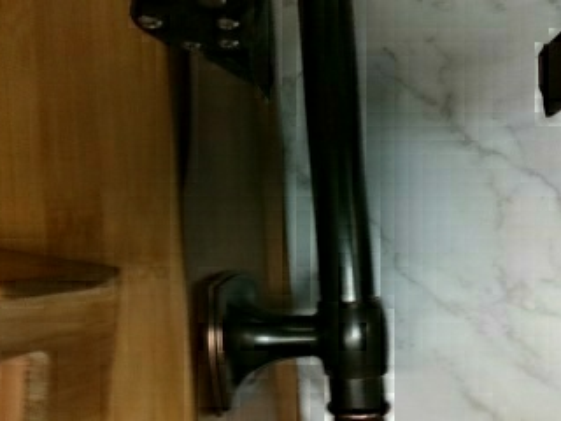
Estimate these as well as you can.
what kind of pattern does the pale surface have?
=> it has a marble look with thin grey veins running across it.
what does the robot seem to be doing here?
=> it looks like it's moving in on a handle, maybe to pull something open.
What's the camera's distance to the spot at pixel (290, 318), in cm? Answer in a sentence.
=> It's about 21.1 centimetres away.
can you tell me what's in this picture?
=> a close-up of a dark metal bar handle on a flared mount, with brown wood on the left and a pale marbled surface on the right.
